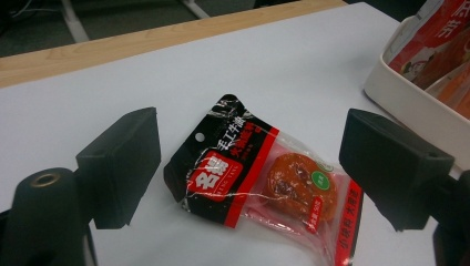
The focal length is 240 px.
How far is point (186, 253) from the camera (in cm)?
16.3
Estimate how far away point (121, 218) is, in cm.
7.2
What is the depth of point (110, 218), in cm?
7.1
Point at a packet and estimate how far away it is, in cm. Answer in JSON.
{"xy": [242, 172], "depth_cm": 19.4}
